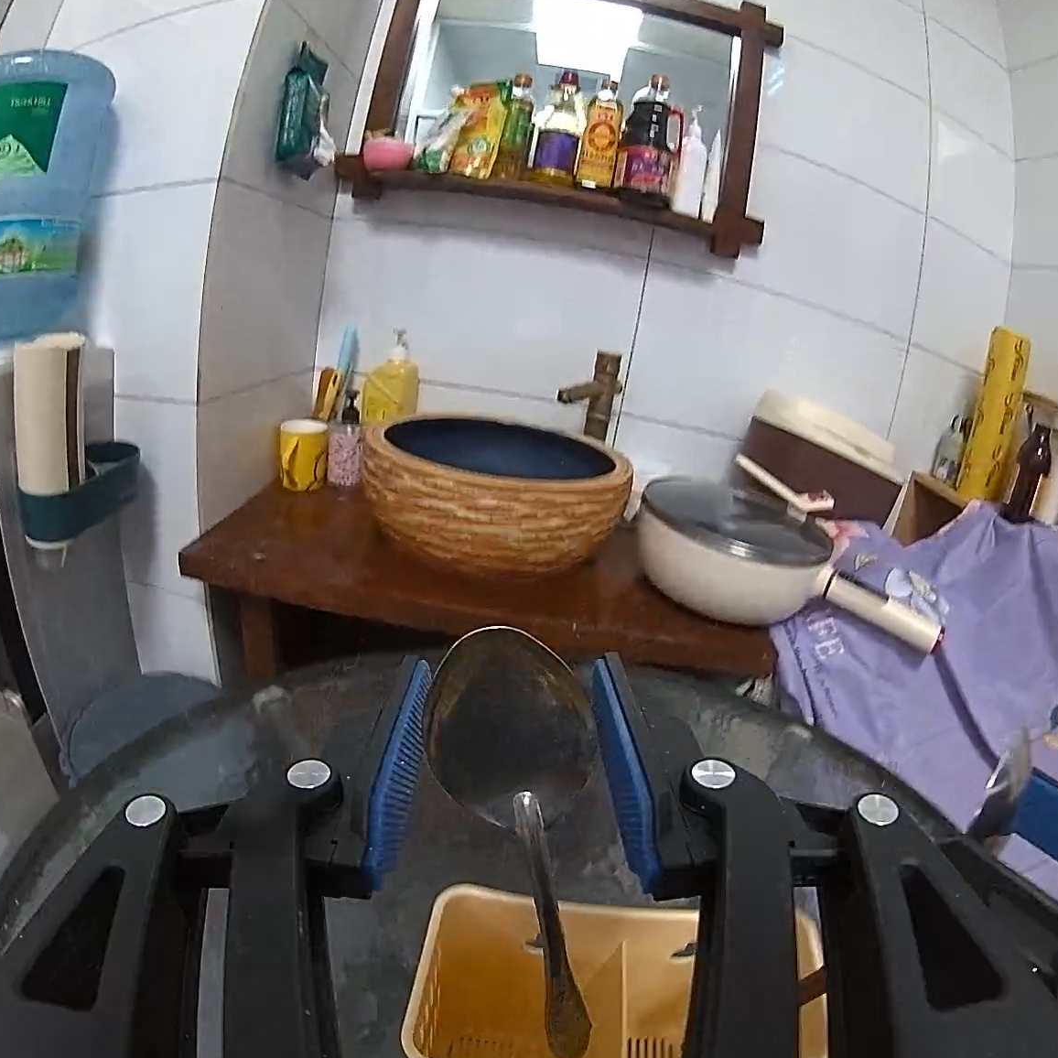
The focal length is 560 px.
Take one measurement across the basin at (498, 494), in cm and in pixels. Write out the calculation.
Real size ≈ 34.4 cm
Edge pixels: (363, 486), (624, 510)
Size in the image = √((624 − 363)² + (510 − 486)²) = 262 px
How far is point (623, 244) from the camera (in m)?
0.915
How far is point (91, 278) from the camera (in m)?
0.578
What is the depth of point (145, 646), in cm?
79.2
